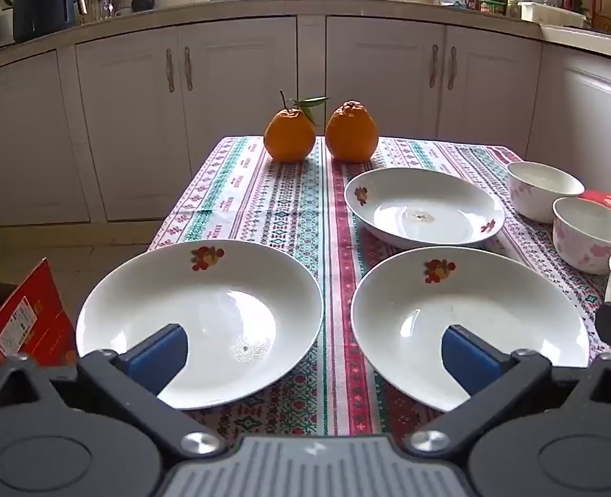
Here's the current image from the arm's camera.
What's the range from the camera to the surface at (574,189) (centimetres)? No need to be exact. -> Close to 42 cm.
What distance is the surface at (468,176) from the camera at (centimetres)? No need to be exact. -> Roughly 56 cm from the viewpoint.
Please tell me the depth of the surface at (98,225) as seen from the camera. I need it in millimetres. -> The camera is 1374 mm from the surface at (98,225).
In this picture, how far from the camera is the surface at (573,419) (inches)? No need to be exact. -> I'd estimate 2 in.
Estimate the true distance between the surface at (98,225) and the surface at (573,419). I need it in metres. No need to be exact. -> 1.58 m
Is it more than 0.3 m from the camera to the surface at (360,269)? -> Yes
